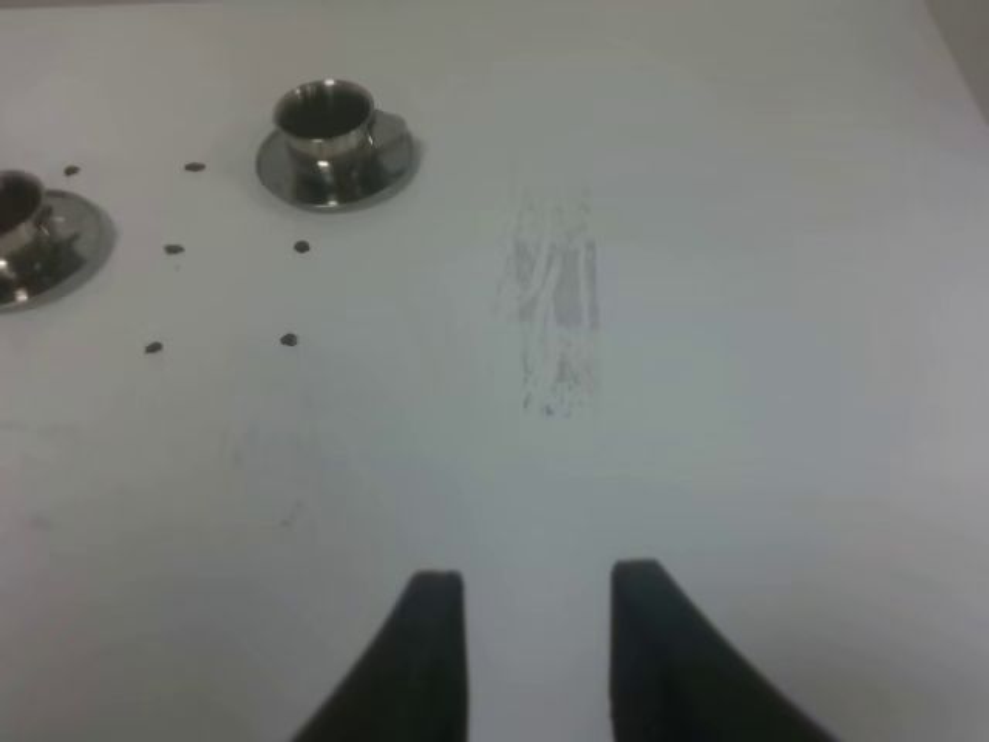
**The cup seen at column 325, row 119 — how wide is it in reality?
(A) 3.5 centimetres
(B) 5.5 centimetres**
B

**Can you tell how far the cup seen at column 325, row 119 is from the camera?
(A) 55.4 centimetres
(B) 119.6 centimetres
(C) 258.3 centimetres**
A

